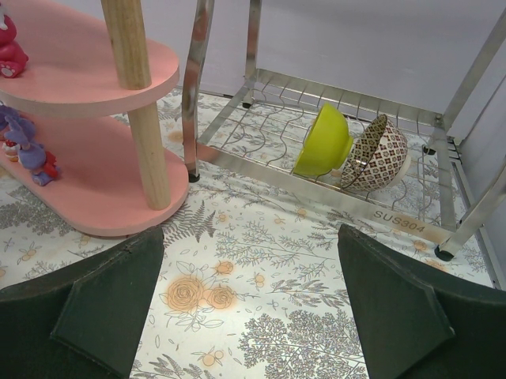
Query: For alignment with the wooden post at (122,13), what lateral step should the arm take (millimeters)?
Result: left 102
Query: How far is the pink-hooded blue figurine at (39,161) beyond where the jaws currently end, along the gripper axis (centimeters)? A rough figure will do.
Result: 20
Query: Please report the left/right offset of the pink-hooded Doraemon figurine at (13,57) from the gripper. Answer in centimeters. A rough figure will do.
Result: left 22
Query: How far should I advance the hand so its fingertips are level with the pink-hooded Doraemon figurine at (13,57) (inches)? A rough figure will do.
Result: 8
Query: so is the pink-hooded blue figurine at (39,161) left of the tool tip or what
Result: Yes
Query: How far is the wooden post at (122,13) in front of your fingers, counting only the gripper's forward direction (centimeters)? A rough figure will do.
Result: 18
